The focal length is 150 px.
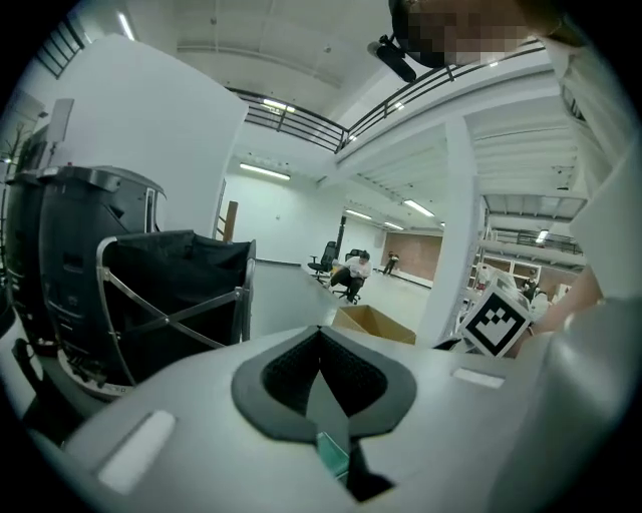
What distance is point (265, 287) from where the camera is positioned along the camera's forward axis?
2.27 metres

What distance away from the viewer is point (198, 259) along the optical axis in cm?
92.5

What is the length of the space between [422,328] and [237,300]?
1.44 m

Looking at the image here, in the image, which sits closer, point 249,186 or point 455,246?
point 455,246

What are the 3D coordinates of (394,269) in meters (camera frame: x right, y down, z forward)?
(2.742, 0.574, 5.307)

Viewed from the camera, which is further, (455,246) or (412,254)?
(412,254)

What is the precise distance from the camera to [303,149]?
2712mm

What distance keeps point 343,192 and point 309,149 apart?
199.5cm

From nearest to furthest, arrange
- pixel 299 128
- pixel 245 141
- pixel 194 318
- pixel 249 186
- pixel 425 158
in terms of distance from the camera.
1. pixel 194 318
2. pixel 425 158
3. pixel 245 141
4. pixel 299 128
5. pixel 249 186

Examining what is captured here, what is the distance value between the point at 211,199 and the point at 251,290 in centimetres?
103.0

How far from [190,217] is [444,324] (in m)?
2.14

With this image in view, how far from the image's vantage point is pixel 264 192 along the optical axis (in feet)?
11.94

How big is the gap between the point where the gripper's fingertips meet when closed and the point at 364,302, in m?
3.20

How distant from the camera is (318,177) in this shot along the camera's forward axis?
3.98m

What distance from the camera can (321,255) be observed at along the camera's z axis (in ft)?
15.05

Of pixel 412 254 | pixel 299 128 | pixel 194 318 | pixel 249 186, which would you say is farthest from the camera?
pixel 412 254

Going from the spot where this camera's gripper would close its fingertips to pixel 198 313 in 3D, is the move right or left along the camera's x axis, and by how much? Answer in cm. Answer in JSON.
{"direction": "left", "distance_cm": 35.0}

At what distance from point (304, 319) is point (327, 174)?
2.99 meters

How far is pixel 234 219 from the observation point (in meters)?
2.36

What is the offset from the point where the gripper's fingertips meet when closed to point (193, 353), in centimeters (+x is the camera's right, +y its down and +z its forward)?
(-43.1, 27.6, 24.6)

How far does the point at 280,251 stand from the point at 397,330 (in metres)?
3.48

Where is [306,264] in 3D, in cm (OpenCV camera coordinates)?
(-43.6, 30.5, 443.8)

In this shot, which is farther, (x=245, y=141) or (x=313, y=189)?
(x=313, y=189)

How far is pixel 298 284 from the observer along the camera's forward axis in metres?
2.80

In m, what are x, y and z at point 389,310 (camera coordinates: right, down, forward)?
(1.381, 1.142, 2.798)

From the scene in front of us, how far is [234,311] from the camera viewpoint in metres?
0.40

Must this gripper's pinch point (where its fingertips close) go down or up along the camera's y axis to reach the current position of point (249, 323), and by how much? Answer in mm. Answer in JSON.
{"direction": "down", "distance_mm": 158}
